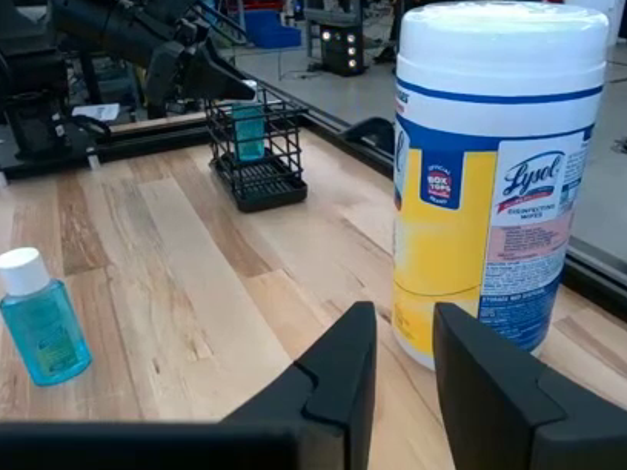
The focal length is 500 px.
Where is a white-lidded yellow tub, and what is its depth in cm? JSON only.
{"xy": [498, 174], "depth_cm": 24.5}
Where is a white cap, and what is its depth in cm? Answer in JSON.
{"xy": [22, 272], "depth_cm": 28.2}
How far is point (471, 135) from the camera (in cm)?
23.8
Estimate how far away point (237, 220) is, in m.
0.519
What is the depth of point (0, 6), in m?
0.558
